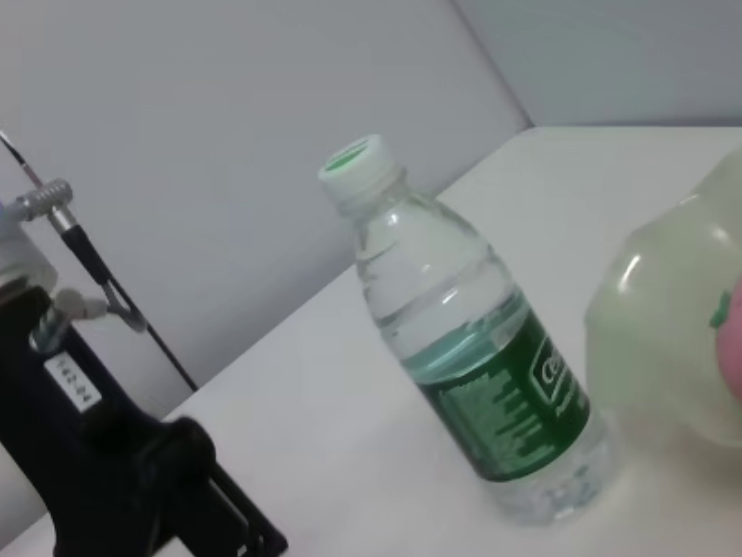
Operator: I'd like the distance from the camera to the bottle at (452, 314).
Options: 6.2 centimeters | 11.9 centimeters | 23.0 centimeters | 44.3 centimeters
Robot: 44.3 centimeters
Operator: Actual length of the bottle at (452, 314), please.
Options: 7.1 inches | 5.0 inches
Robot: 7.1 inches
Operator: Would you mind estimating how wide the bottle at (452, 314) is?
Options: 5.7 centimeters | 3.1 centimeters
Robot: 5.7 centimeters
